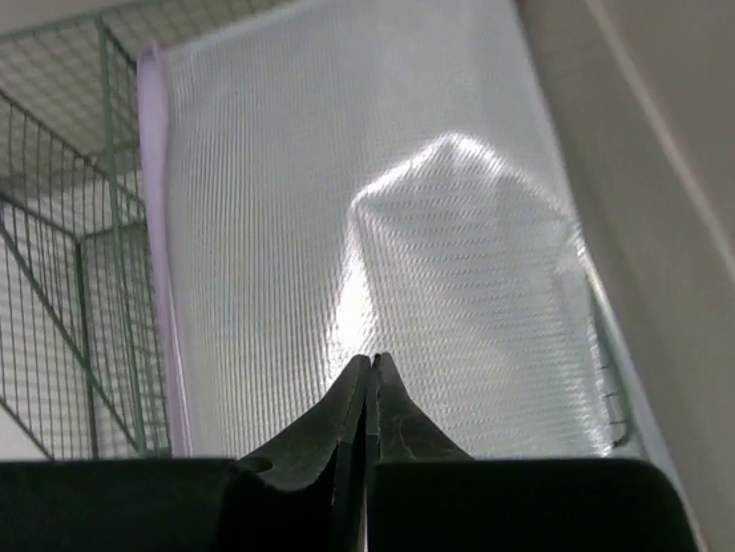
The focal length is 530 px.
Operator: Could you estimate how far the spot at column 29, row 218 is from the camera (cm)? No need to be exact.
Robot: It's 59 centimeters away.
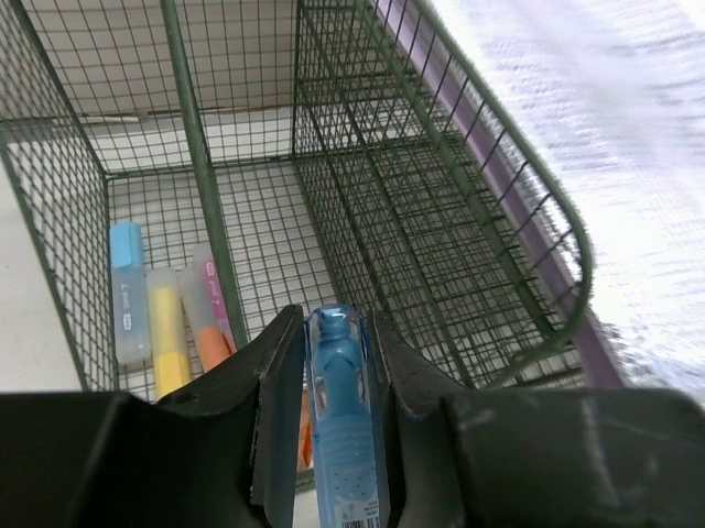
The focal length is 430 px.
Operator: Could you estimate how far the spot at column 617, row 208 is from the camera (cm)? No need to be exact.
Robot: It's 13 centimeters away.
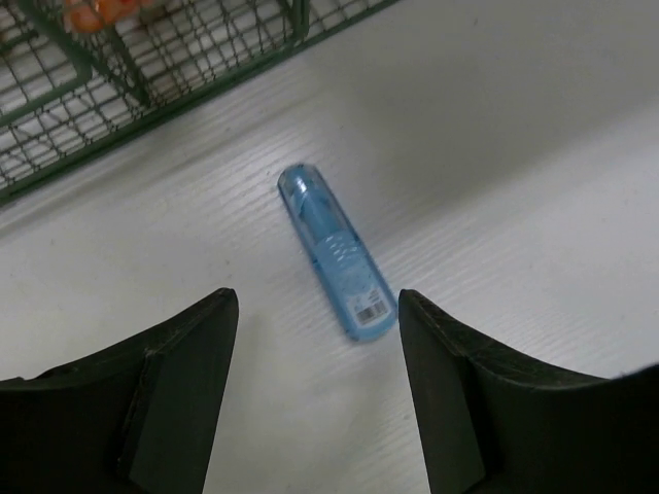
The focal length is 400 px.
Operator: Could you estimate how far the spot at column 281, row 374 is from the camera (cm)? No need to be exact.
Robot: It's 18 centimeters away.
